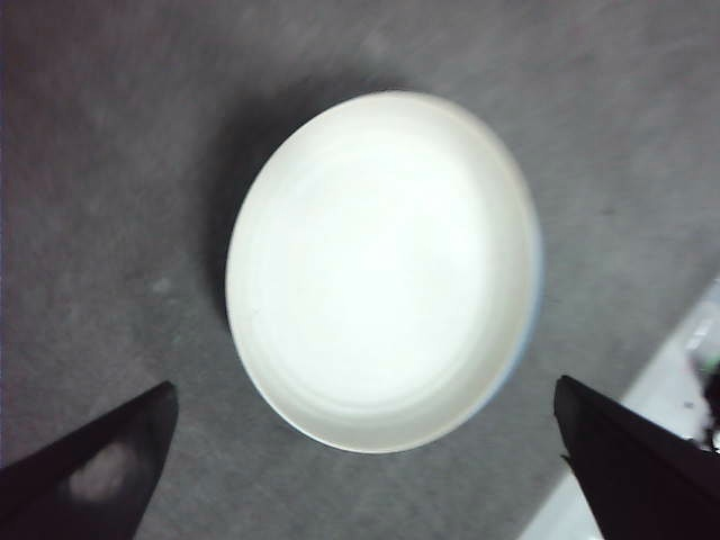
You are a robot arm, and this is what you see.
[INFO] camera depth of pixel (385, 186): 315 mm
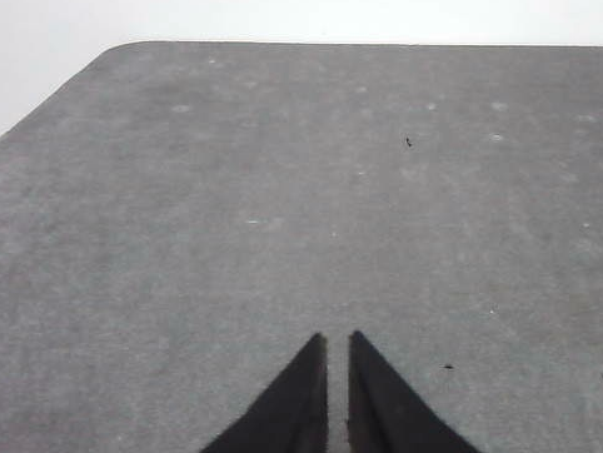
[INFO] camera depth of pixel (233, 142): 485 mm
